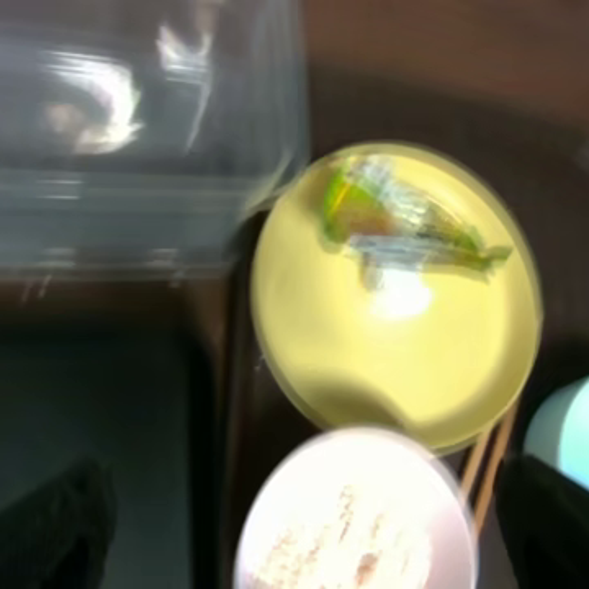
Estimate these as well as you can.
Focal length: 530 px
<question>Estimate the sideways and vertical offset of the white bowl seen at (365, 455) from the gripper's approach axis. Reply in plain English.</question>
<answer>You'd move 1.3 inches right and 4.9 inches down.</answer>
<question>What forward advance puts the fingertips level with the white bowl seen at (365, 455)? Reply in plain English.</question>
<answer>5.6 inches.</answer>
